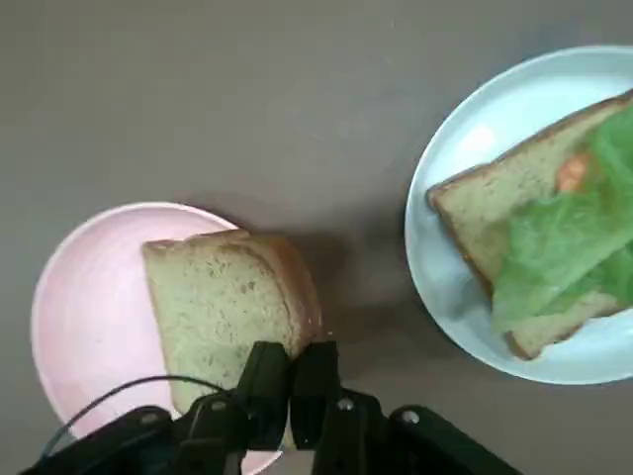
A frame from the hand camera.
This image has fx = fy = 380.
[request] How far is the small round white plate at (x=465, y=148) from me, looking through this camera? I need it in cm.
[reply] 22 centimeters
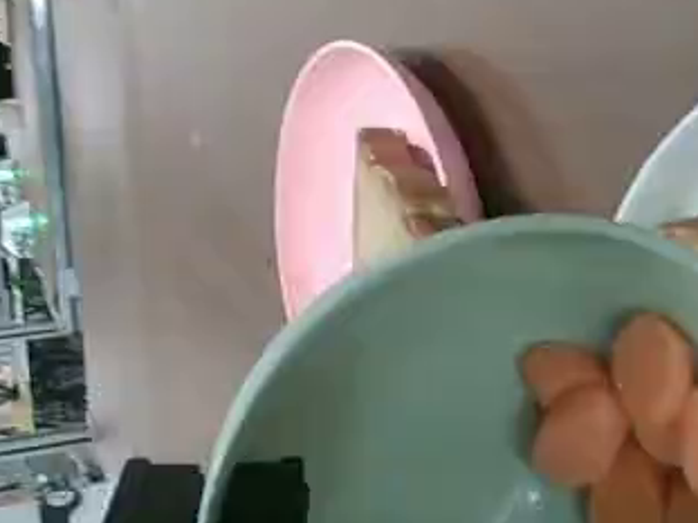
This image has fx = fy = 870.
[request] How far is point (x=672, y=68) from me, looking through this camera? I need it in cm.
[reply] 25 centimeters
